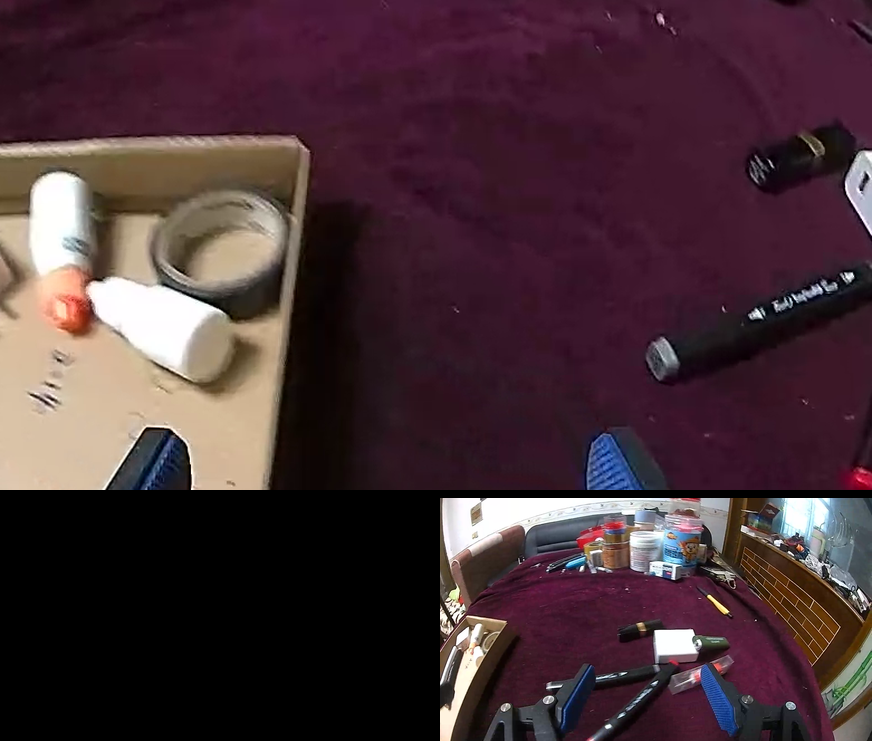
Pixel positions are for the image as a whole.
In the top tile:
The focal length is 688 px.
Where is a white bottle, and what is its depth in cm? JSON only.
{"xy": [167, 329], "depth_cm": 22.2}
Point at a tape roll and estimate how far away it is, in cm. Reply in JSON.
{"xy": [221, 236], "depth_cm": 28.1}
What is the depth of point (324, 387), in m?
0.236
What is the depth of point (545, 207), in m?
0.290
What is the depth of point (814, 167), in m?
0.289
